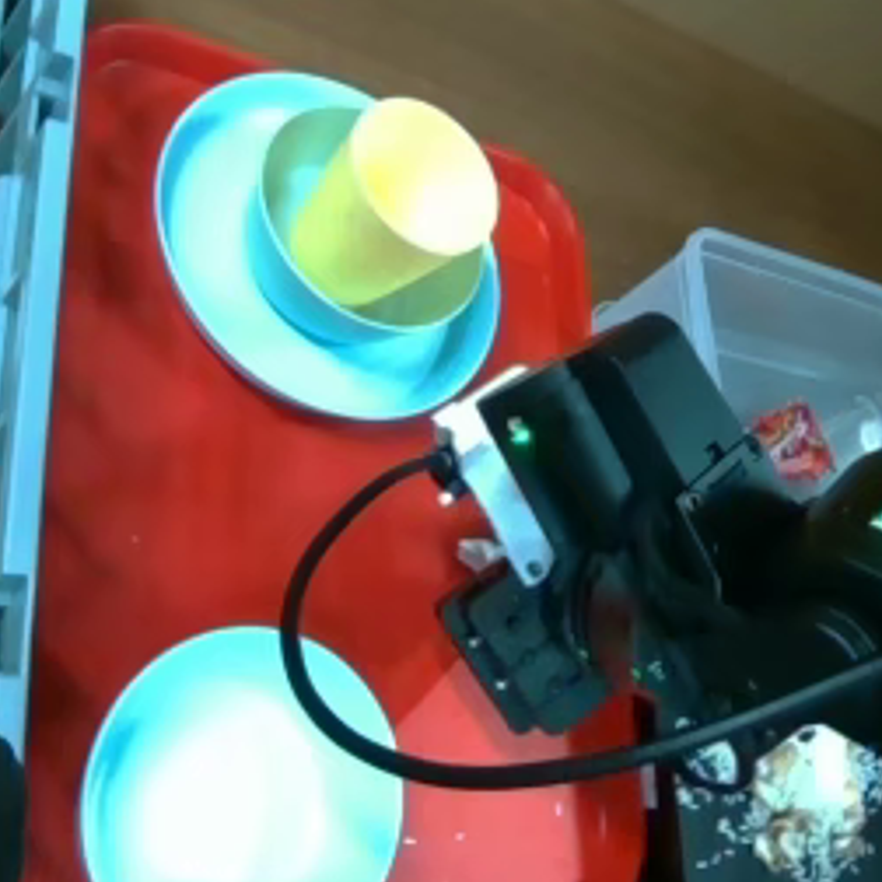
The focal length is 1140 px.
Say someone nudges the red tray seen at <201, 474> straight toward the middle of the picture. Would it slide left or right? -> right
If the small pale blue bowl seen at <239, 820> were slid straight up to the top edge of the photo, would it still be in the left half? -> yes
